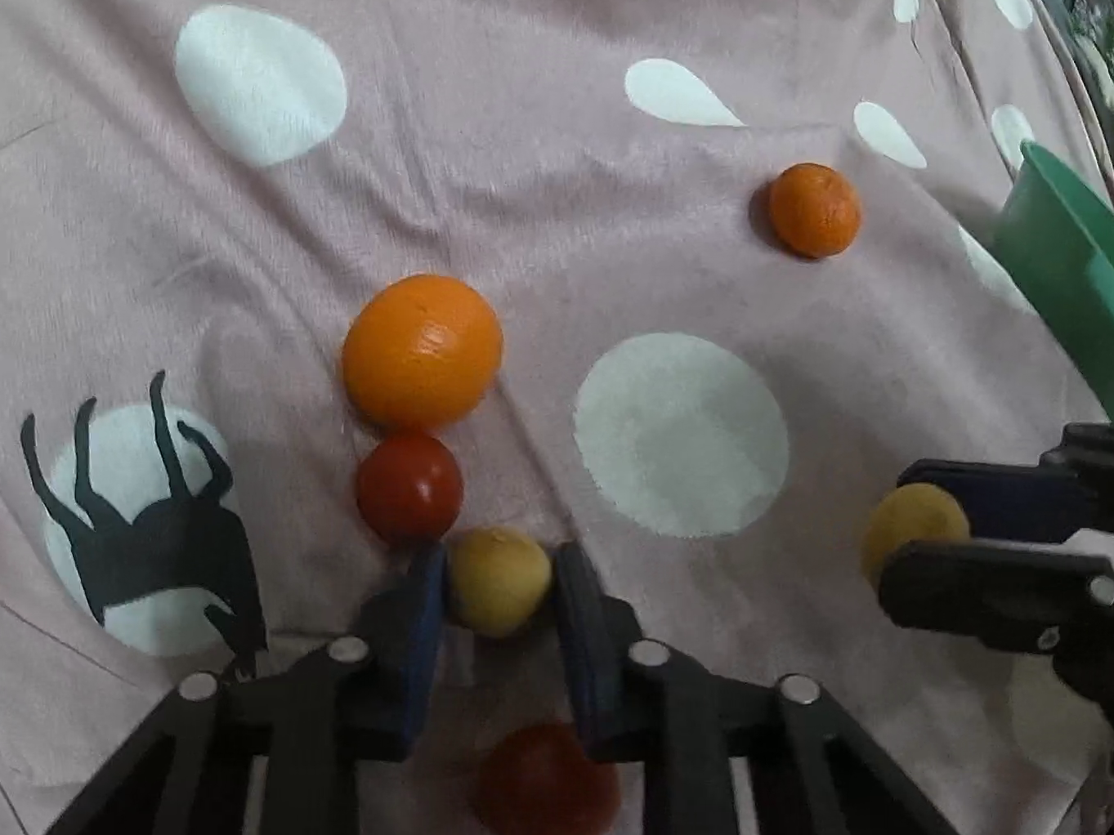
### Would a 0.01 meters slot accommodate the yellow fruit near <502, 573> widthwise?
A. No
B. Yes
A

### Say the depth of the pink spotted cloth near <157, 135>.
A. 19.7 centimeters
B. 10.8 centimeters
B

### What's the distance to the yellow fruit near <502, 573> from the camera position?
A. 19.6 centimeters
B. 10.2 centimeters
B

